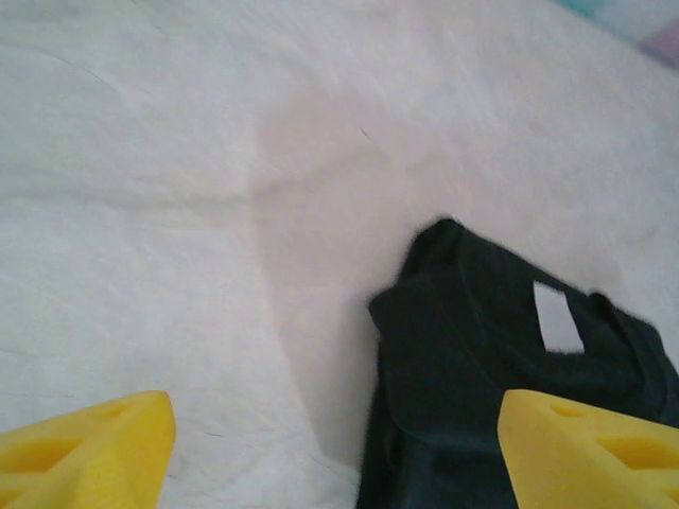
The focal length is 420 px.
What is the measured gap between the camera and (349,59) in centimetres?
31.9

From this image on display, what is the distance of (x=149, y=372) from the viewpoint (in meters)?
0.211

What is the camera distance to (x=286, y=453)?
228mm

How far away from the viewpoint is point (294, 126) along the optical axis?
0.283m

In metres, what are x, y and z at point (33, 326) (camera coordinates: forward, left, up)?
(0.196, 0.143, -0.033)

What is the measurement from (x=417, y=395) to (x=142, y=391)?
140 millimetres

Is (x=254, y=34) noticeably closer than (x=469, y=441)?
No

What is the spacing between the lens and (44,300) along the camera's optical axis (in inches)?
7.88

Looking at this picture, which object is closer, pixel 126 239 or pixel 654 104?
pixel 126 239

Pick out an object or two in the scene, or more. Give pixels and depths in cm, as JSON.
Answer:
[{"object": "shirt", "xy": [477, 392], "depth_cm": 21.5}]

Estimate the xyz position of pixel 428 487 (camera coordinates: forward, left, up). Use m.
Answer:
(0.216, -0.050, -0.121)

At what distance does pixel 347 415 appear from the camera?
24.8 centimetres

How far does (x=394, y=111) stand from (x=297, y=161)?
0.322ft

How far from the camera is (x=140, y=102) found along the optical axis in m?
0.244

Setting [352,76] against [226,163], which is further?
[352,76]

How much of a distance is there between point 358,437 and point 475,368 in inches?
3.20

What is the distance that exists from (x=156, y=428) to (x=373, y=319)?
177 mm

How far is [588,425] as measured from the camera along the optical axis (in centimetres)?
7.2
